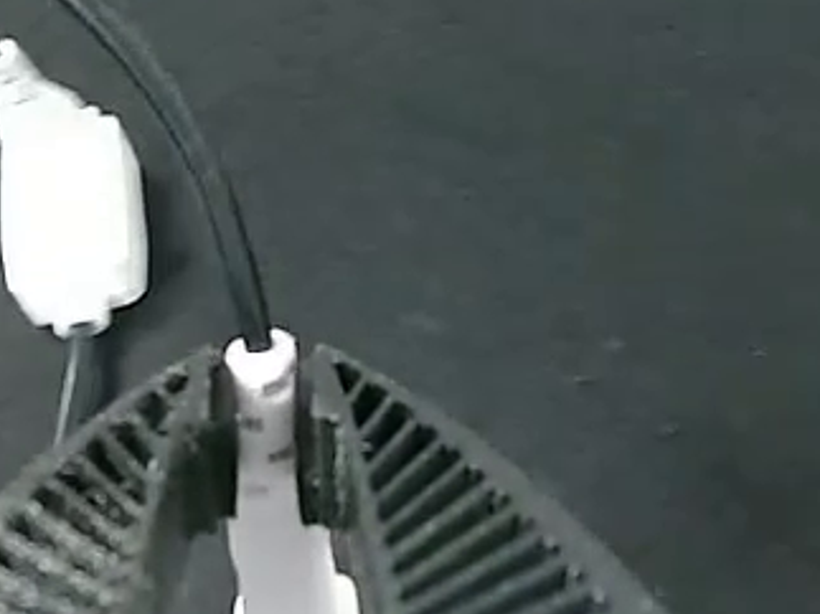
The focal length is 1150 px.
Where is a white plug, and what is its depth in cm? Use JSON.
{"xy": [69, 168], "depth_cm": 26.3}
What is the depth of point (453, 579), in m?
0.098
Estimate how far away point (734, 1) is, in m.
0.285
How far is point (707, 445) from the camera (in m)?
0.221
